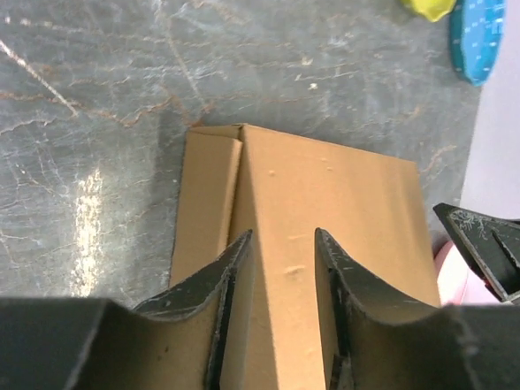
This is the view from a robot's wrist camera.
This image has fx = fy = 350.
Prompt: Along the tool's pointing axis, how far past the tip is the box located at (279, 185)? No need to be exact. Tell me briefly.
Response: Still 7 cm.

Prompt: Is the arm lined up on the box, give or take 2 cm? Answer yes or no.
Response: no

